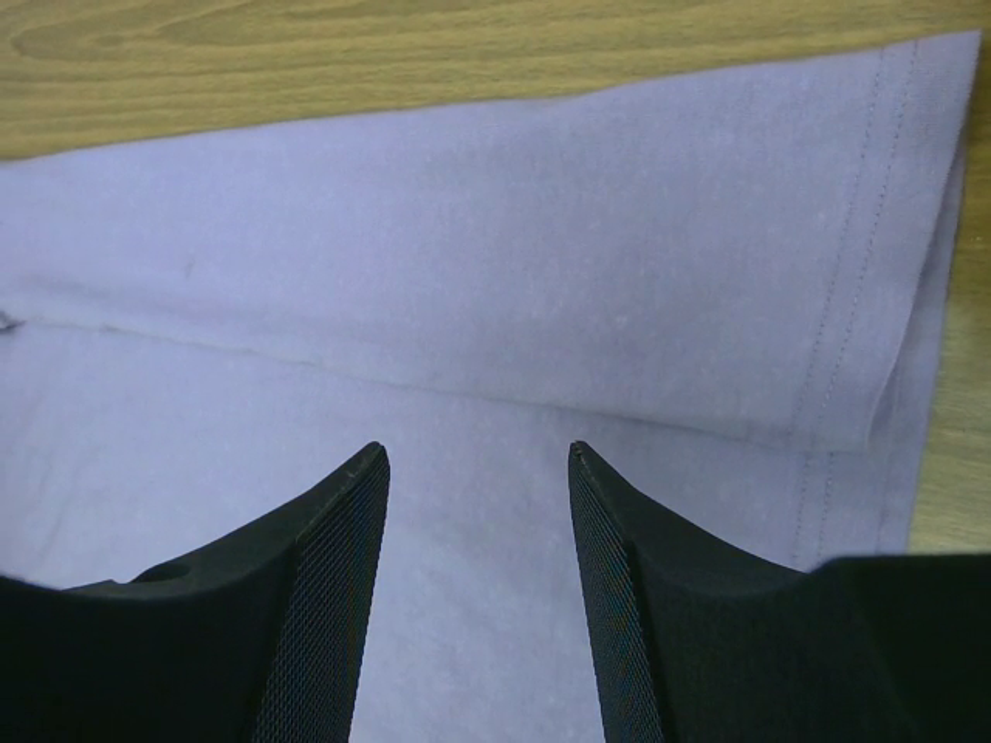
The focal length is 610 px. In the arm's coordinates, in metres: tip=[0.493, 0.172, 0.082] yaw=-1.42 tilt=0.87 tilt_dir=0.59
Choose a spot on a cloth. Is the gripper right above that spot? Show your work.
Cloth: pixel (686, 271)
Where the gripper would land: (563, 414)
Error right in the picture ≈ 0.039 m
Error up in the picture ≈ 0.047 m
Picture right, in the arm's axes = (cos(yaw), sin(yaw)) = (cos(-1.42), sin(-1.42)) = (0.150, -0.989)
Picture up, in the arm's axes = (-sin(yaw), cos(yaw)) = (0.989, 0.150)
Move = error right · picture right + error up · picture up = 0.039 · (0.150, -0.989) + 0.047 · (0.989, 0.150) = (0.052, -0.032) m
Target = tip + move = (0.493, 0.172) + (0.052, -0.032) = (0.545, 0.140) m
Length of the move = √(0.052² + (-0.032)²) = 0.061 m
Lined up (within 0.02 m)? 0.061 ≥ 0.02, so no
